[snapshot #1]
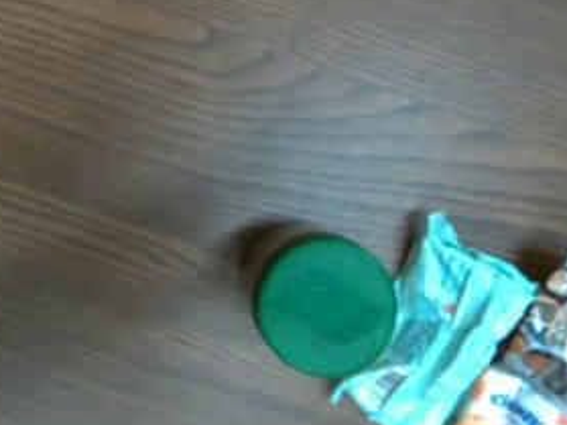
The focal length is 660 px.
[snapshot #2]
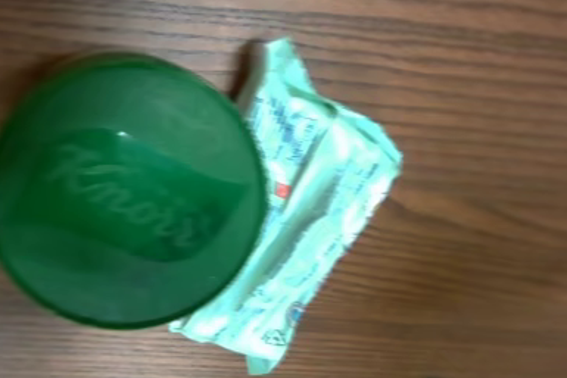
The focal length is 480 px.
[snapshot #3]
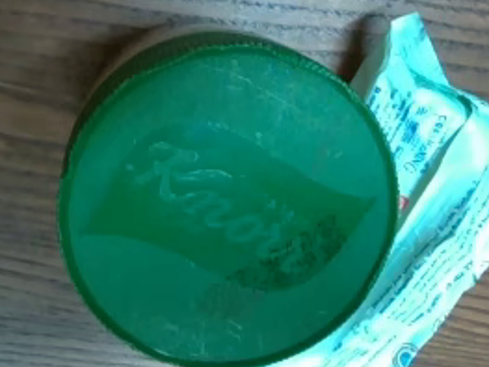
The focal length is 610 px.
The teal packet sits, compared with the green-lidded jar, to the right in the photo.
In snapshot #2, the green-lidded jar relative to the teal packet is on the left.
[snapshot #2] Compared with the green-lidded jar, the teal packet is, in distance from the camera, farther.
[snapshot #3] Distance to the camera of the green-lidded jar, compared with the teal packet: closer.
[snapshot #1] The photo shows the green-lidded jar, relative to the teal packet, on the left.
